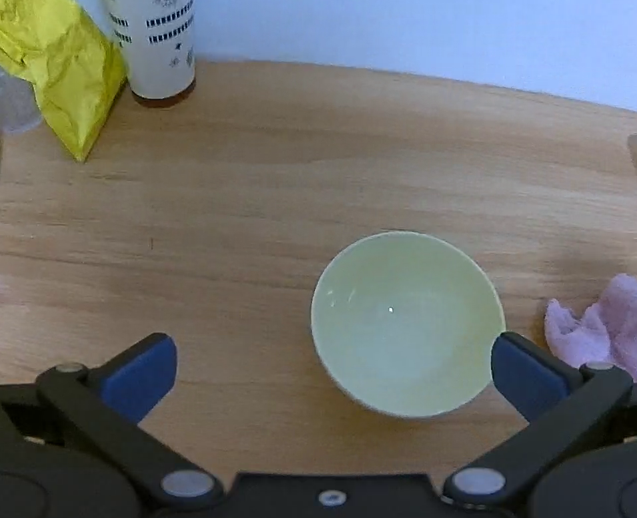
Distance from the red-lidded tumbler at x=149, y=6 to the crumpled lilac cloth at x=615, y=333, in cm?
I get 47.1cm.
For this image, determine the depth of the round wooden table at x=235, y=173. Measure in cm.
About 44.9cm from the camera.
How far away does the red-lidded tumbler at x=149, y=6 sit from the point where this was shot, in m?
0.361m from the camera.
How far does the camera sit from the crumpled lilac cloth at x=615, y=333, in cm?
Somewhere near 34.0cm.
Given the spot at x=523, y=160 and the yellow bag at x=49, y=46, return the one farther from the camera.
That would be the spot at x=523, y=160.
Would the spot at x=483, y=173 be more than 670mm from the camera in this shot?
no
